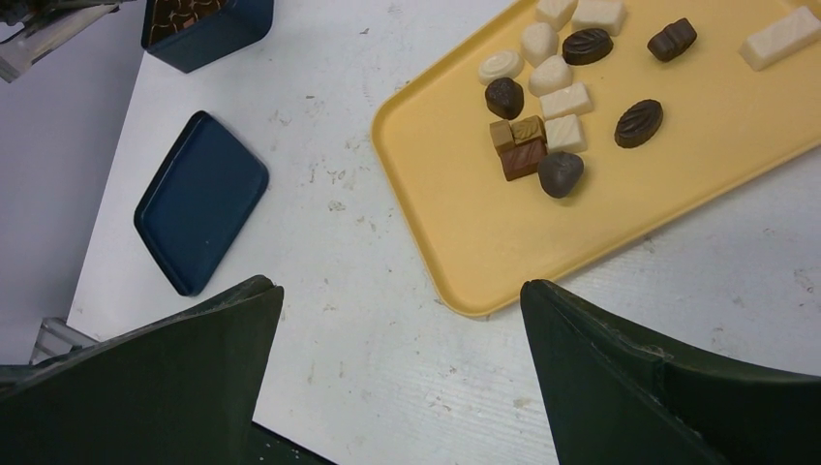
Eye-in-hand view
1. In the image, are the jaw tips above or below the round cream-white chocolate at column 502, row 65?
The jaw tips appear below the round cream-white chocolate at column 502, row 65 in the image.
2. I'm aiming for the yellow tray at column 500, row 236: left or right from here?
The yellow tray at column 500, row 236 is positioned to the gripper's right.
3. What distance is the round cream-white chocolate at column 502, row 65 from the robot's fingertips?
The distance separating the round cream-white chocolate at column 502, row 65 from the fingertips is 26.3 cm.
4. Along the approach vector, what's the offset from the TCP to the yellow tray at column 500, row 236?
Depth-wise, along the approach, the yellow tray at column 500, row 236 lies in front of the fingers by 12.8 cm.
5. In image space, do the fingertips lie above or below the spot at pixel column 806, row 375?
The fingertips appear above the spot at pixel column 806, row 375 in the frame.
